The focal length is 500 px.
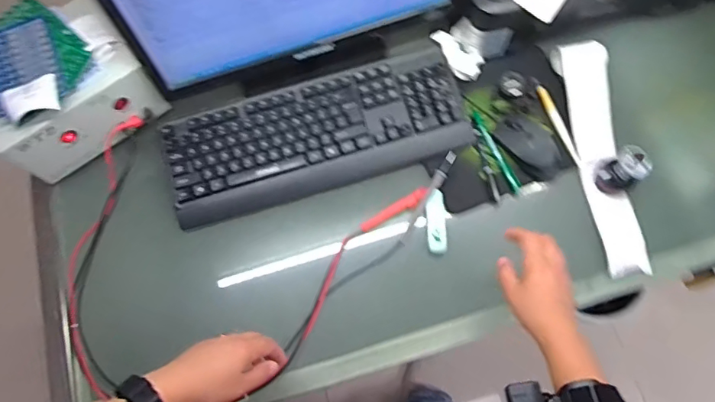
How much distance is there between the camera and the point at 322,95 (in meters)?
0.734

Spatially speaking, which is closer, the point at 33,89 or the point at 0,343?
the point at 33,89

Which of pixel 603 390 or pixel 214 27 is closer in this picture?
pixel 603 390

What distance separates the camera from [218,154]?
71.0 centimetres

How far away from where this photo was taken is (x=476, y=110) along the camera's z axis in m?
0.757

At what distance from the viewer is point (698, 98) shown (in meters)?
0.798

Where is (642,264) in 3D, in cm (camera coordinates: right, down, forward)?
(38.1, 8.4, 67.0)

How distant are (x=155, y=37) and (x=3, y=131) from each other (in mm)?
226

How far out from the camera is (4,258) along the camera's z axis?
1399mm

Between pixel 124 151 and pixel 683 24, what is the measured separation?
89.1 centimetres

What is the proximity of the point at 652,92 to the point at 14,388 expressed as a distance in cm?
171.1

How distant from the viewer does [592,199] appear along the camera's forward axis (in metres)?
0.707

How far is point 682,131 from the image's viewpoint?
0.817m

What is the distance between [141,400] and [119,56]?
0.459 meters

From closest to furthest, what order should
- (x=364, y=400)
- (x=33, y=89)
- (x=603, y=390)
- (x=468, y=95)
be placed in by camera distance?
(x=603, y=390), (x=33, y=89), (x=468, y=95), (x=364, y=400)

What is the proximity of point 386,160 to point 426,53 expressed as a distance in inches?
7.04

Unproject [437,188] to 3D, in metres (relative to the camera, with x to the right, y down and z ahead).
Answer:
(0.112, -0.018, 0.703)

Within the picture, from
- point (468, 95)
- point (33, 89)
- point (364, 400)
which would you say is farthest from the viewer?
point (364, 400)

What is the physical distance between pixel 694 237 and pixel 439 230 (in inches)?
13.80

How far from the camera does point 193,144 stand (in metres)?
0.717

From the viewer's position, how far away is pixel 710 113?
2.594 feet

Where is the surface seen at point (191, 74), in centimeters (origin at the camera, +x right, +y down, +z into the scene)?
(-22.8, -17.4, 68.7)

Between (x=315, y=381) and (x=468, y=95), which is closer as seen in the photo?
(x=315, y=381)
